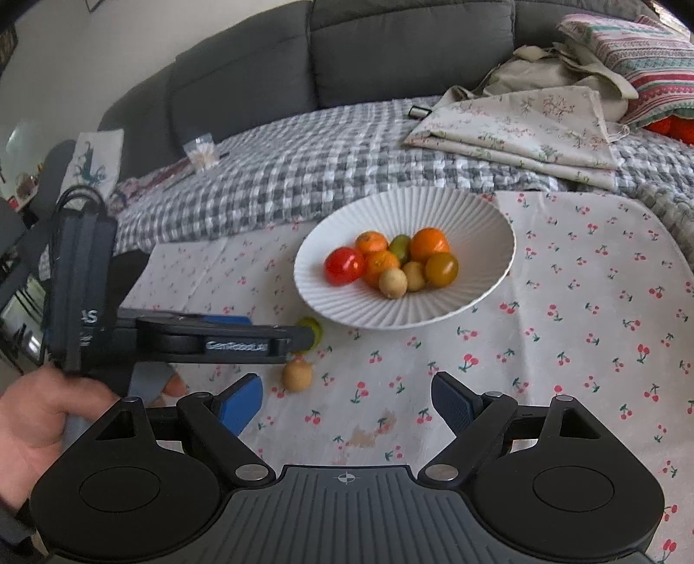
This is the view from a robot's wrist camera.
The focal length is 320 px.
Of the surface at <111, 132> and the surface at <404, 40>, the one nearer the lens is the surface at <404, 40>.
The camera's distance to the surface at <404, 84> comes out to 0.693 meters.
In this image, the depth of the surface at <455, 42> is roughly 0.584 meters.
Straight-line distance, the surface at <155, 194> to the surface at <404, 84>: 0.714 meters.
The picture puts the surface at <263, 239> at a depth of 0.462 meters.
